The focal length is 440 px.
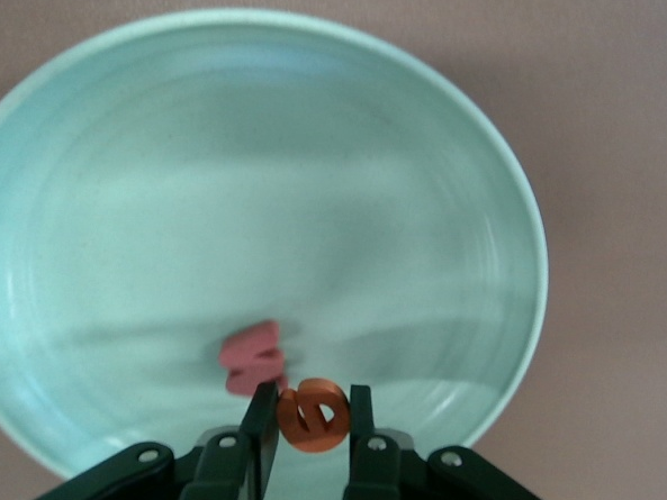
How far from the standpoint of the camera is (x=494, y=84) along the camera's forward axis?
14.6cm

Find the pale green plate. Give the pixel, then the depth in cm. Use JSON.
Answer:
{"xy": [432, 206], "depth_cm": 15.5}

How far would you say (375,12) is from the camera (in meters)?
0.14

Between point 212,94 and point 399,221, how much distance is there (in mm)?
76

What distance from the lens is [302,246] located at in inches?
6.34

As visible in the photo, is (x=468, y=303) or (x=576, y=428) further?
(x=576, y=428)

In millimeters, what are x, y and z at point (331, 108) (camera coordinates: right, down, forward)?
(-1, -45, 138)

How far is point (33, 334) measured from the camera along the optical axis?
0.15 meters

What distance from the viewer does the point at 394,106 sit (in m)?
0.13

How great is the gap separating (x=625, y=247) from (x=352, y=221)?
0.12 metres

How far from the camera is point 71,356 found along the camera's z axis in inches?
6.50

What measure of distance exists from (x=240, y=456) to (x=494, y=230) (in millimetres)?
108

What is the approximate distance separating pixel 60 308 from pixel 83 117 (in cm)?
7.2

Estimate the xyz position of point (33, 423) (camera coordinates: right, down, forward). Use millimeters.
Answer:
(-110, 63, 160)

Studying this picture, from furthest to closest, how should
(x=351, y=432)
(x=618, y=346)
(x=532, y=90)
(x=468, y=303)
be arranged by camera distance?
(x=618, y=346)
(x=468, y=303)
(x=532, y=90)
(x=351, y=432)

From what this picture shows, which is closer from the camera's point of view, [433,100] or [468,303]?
[433,100]

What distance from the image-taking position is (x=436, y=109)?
0.434 feet

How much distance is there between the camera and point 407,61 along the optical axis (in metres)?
0.12
